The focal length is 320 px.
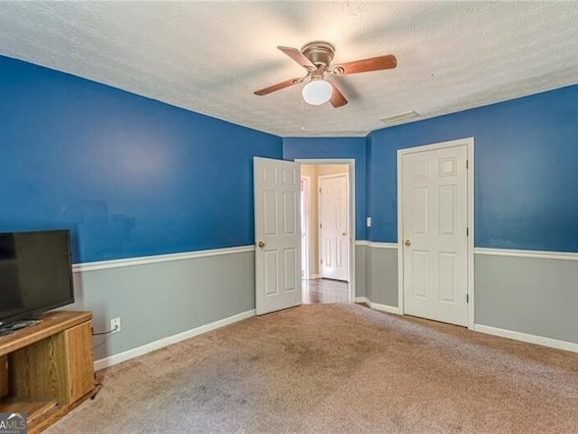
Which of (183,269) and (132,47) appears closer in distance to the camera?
(132,47)

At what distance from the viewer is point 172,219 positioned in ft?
10.4

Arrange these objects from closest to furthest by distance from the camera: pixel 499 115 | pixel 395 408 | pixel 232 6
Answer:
pixel 232 6, pixel 395 408, pixel 499 115

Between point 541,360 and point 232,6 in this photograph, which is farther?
point 541,360

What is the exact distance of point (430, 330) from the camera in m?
3.40

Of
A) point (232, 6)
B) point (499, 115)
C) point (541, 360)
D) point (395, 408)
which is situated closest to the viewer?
point (232, 6)

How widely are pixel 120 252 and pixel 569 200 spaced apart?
12.8 ft

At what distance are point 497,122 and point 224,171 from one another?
9.39 feet

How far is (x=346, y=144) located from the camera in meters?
4.41

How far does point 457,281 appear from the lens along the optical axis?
352cm

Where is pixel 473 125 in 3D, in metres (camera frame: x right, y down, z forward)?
(1.91, -0.94, 3.36)

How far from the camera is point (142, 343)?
2.94 m

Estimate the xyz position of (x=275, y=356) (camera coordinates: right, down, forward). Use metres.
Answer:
(-0.12, 1.21, 2.83)

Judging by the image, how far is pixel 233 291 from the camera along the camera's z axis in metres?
3.78

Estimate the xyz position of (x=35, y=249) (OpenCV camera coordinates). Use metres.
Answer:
(-1.59, 0.20, 2.03)

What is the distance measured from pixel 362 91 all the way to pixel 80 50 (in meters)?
2.16

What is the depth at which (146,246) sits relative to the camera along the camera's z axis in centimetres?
297

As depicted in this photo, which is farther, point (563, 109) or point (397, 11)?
point (563, 109)

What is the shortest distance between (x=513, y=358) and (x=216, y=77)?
3367 millimetres

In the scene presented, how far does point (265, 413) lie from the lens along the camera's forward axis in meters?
2.03

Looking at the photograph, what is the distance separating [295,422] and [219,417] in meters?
0.47

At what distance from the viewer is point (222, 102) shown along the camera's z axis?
10.3 feet

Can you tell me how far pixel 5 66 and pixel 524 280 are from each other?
455 cm
